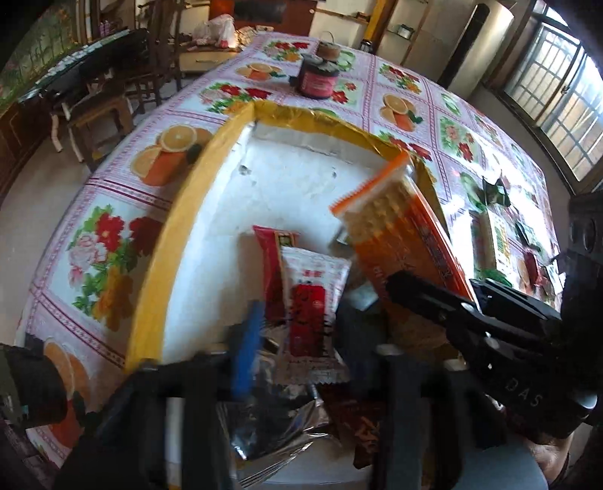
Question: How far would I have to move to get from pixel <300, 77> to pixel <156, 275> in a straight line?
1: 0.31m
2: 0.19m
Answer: 1

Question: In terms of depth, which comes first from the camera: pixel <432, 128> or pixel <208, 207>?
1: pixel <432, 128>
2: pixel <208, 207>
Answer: 2

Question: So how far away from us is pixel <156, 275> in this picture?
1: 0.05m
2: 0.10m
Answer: 2

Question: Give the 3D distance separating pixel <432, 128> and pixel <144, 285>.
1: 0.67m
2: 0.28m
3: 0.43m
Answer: 3

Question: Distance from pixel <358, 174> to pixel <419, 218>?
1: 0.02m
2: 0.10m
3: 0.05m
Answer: 2

